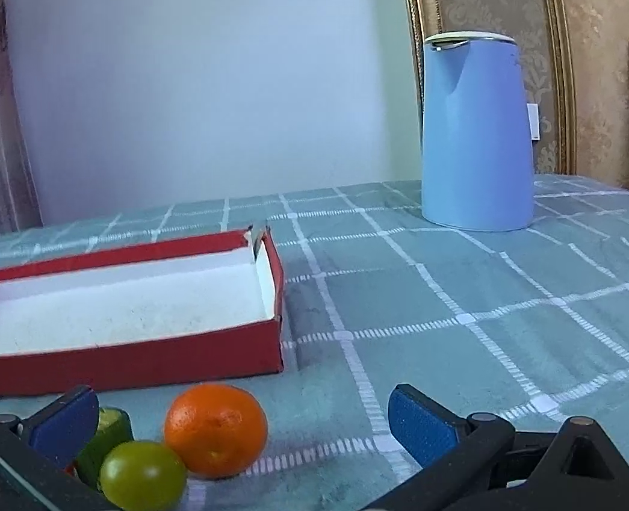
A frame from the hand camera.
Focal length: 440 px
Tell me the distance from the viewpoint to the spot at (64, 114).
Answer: around 1199 mm
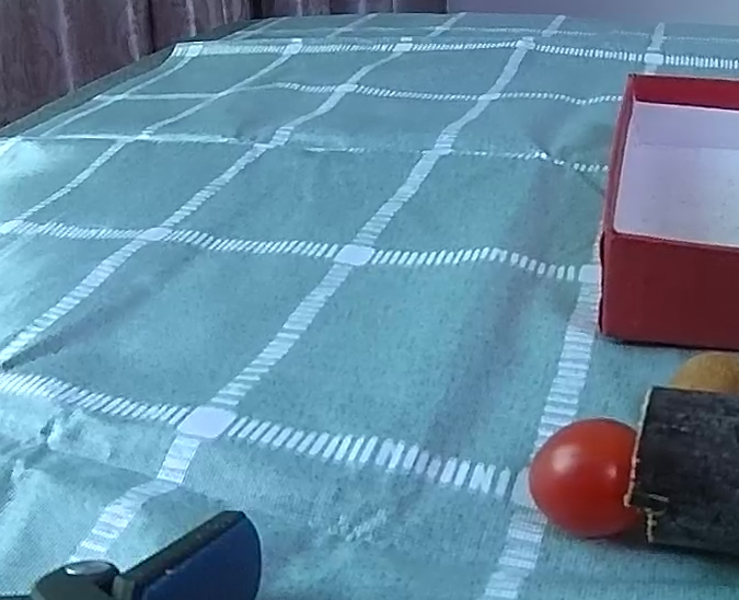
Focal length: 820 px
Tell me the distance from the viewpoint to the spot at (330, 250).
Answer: around 305 mm
